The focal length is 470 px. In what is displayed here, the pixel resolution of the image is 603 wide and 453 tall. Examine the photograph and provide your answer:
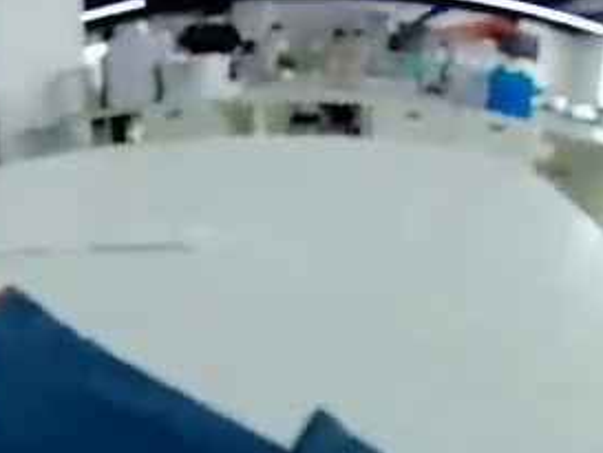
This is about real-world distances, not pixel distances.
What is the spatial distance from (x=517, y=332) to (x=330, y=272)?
14.0cm

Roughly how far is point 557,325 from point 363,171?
1.307 ft

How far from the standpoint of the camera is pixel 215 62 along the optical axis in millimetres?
2431

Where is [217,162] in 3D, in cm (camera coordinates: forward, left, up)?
(72.2, 12.8, 10.4)

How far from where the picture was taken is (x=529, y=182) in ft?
2.013

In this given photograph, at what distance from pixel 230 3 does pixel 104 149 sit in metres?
5.432

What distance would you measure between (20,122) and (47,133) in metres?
0.243

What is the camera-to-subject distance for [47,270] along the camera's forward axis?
1.245 feet

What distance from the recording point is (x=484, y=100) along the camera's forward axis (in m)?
2.390

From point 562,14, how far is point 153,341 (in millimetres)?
6664

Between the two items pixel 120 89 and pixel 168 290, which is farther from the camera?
pixel 120 89

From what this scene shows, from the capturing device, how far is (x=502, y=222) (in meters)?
0.449

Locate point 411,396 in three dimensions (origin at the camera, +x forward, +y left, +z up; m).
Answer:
(0.210, -0.054, -0.080)

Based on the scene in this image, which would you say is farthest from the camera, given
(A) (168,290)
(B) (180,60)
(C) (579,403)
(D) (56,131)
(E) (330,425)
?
(D) (56,131)

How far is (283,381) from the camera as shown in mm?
224

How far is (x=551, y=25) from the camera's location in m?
4.999

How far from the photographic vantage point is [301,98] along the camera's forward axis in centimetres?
233.1

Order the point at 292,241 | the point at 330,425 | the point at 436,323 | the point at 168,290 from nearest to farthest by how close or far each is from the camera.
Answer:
the point at 330,425
the point at 436,323
the point at 168,290
the point at 292,241

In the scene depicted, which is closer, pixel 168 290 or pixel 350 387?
pixel 350 387

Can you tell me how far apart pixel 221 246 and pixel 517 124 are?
2106 mm

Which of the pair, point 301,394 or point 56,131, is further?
point 56,131

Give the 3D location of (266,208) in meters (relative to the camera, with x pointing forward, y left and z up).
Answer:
(0.487, 0.036, 0.019)

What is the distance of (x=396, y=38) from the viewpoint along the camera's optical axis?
17.831 ft
